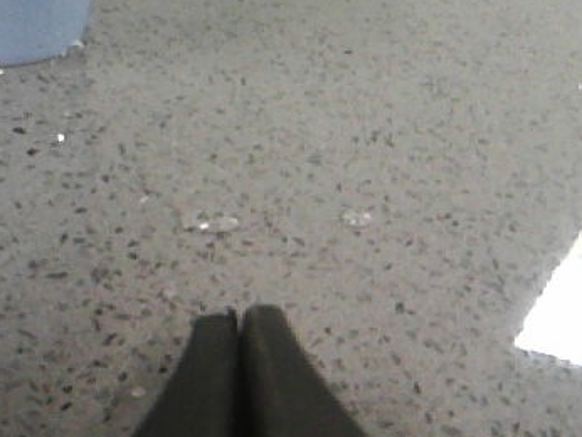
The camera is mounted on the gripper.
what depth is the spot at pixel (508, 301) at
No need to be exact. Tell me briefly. The spot at pixel (508, 301) sits 195 mm from the camera.
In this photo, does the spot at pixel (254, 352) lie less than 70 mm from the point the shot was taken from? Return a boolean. False
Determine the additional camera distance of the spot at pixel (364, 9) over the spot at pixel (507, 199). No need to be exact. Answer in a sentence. How much farther the spot at pixel (364, 9) is than the spot at pixel (507, 199) from the camera: 66 mm.
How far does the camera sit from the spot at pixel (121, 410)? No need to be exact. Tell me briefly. The spot at pixel (121, 410) sits 148 mm from the camera.
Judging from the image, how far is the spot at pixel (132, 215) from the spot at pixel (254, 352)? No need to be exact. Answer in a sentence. A straight line from the spot at pixel (132, 215) to the spot at pixel (254, 352) would be 91 mm long.
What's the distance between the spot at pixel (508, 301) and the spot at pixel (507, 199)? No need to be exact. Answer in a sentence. The vector from the spot at pixel (508, 301) to the spot at pixel (507, 199) has a length of 40 mm.
